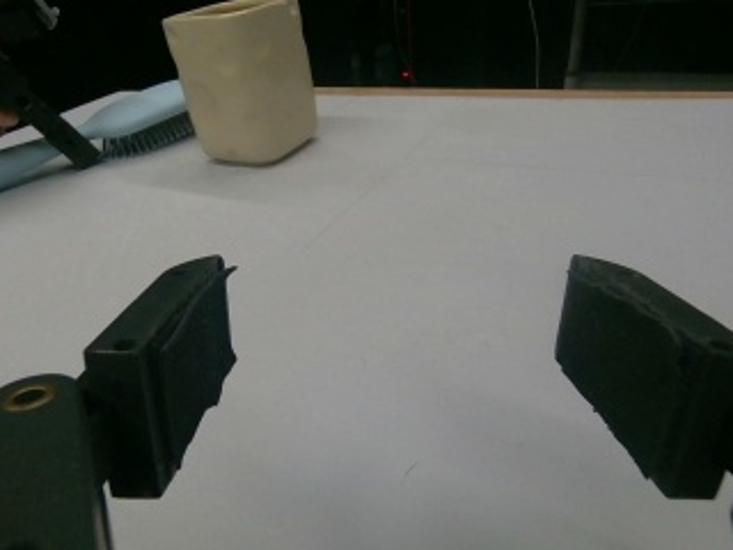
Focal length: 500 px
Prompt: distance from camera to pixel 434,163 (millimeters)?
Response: 350 millimeters

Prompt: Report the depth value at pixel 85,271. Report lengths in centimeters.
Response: 28.2 centimeters

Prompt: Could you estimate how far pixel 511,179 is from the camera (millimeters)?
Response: 315 millimeters

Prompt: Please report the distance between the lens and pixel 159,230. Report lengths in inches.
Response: 12.4 inches

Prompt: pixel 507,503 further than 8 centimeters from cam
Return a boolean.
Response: true

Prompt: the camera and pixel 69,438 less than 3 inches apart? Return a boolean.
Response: true

